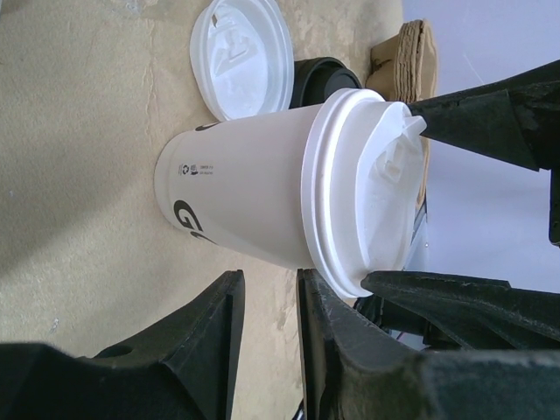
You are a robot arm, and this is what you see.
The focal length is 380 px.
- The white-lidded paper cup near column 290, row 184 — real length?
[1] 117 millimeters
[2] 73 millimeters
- [1]
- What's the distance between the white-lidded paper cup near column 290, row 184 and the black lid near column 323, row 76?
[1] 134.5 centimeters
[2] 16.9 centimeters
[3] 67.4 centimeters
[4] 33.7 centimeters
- [2]
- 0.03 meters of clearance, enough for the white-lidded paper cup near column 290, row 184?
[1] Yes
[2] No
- [2]
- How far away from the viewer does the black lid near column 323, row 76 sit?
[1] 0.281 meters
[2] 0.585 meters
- [1]
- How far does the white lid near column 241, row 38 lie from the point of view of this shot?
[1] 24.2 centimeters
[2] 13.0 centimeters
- [1]
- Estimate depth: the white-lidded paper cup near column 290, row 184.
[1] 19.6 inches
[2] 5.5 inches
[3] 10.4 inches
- [2]
